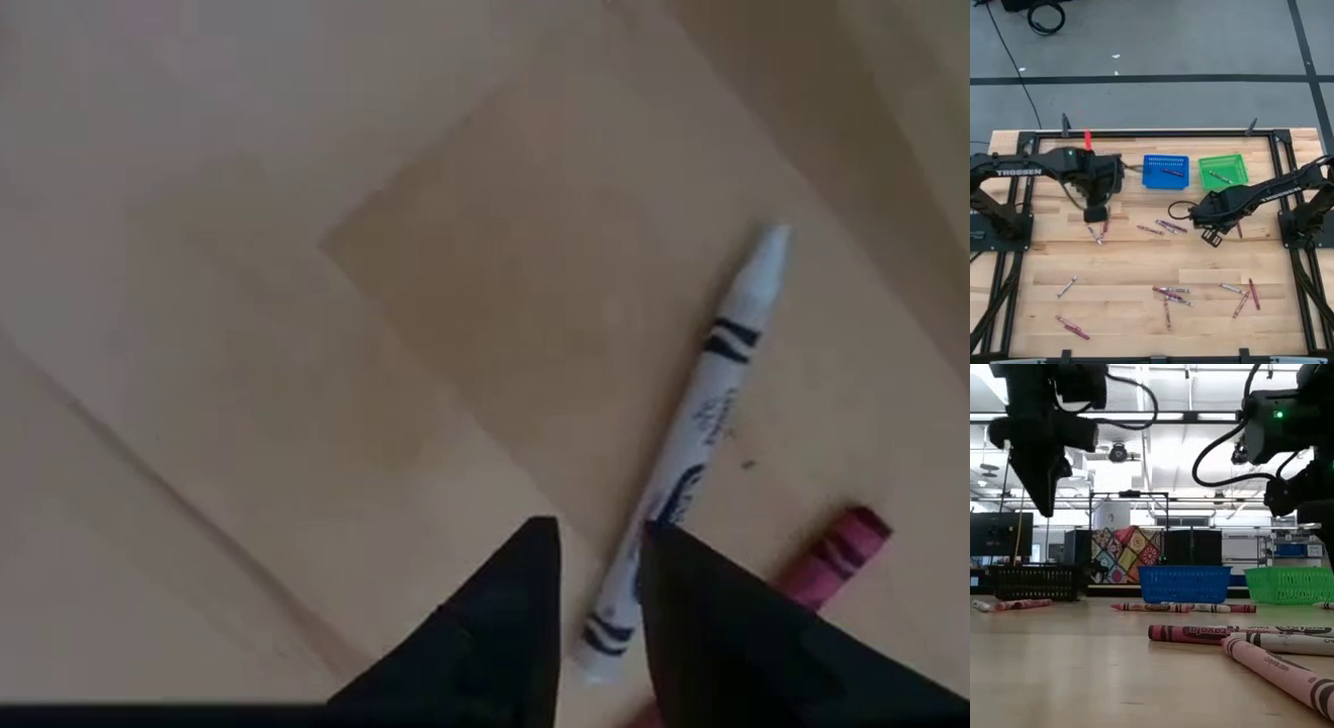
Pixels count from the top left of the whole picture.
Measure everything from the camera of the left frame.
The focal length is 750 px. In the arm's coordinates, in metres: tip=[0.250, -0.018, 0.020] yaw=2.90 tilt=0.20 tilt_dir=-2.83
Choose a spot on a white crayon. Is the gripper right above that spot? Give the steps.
White crayon: at (690, 449)
Where the gripper would land: (563, 475)
Offset right in the picture ≈ 0.023 m
Offset up in the picture ≈ 0.005 m
Picture right, in the arm's axes = (cos(yaw), sin(yaw)) = (cos(2.90), sin(2.90)) = (-0.971, 0.239)
Picture up, in the arm's axes = (-sin(yaw), cos(yaw)) = (-0.239, -0.971)
Move = offset right * picture right + offset up * picture up = 0.023 * (-0.971, 0.239) + 0.005 * (-0.239, -0.971) = (-0.024, 0.001) m
New position = tip + move = (0.250, -0.018) + (-0.024, 0.001) = (0.226, -0.017) m
Distance to move = sqrt((-0.024)^2 + 0.001^2) = 0.024 m
Lined up (within 0.02 m)? 0.024 >= 0.02, so no
